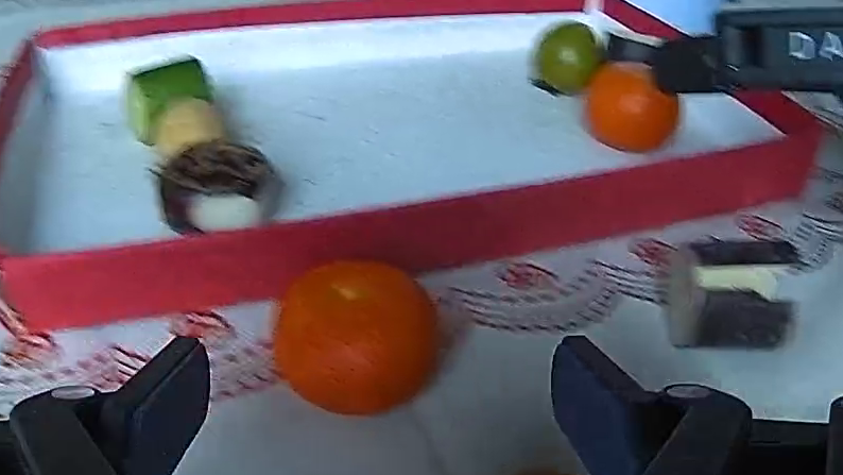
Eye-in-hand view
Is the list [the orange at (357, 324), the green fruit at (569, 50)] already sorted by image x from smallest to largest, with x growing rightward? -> yes
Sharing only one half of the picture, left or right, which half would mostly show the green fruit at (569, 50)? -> right
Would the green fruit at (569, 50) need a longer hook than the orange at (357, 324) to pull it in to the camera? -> yes
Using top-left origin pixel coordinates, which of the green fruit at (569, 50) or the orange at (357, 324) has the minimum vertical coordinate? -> the green fruit
